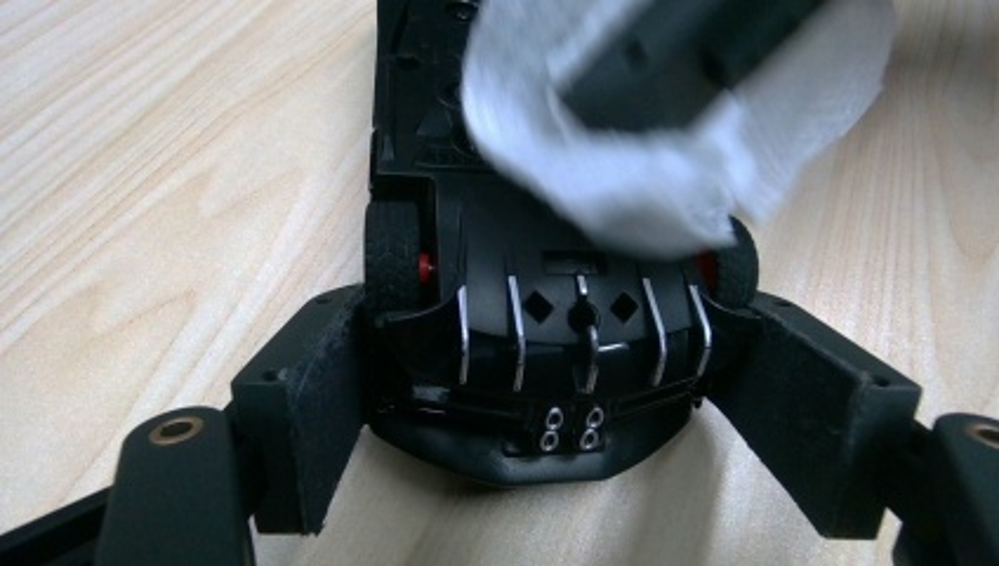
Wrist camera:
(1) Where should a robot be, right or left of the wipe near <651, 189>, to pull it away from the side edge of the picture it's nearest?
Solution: left
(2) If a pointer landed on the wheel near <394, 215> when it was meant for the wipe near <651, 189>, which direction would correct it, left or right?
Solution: right
